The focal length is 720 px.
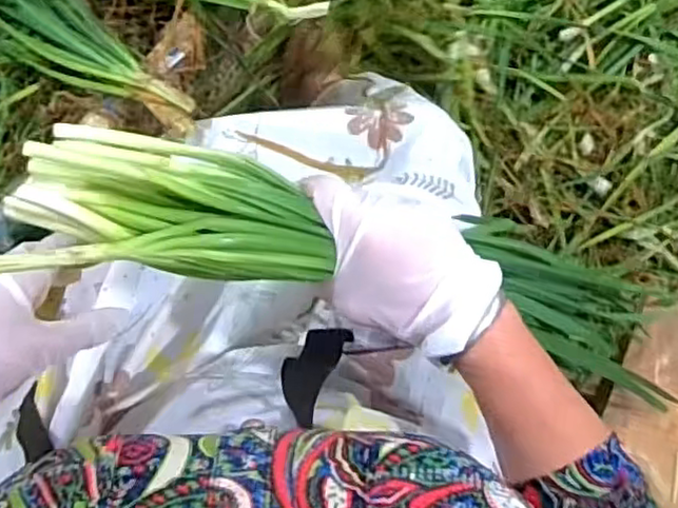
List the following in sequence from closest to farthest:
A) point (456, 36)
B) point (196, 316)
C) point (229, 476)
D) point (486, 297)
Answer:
point (229, 476) < point (486, 297) < point (196, 316) < point (456, 36)

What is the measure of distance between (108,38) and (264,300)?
0.998 ft

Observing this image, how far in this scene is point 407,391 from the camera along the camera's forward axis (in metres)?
0.56

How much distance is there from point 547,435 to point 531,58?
0.75 meters

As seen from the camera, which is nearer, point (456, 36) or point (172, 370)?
point (172, 370)

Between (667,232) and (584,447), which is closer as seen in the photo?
(584,447)

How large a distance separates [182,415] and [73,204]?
0.518ft

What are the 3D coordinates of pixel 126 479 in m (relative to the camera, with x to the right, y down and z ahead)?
(-0.090, 0.095, 0.303)

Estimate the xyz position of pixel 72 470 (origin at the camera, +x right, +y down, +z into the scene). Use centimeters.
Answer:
(-11.3, 9.1, 30.3)

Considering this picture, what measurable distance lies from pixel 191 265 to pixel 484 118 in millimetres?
710

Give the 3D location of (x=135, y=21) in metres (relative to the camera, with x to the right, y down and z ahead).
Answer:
(-0.204, -0.233, 0.721)

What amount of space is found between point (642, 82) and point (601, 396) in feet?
1.77

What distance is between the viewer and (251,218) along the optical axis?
38.1cm

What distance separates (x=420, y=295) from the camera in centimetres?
39.0

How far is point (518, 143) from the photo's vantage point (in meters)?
1.01

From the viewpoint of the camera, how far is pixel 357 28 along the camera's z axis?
1.01m

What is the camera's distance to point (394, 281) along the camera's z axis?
1.280 ft

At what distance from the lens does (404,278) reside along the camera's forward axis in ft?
1.28

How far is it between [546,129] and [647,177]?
0.503ft

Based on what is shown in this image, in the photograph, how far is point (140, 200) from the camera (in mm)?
367

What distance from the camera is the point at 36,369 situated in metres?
0.39

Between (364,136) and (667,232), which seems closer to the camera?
(364,136)

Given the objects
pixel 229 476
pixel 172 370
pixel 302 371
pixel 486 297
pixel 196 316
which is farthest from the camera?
pixel 196 316
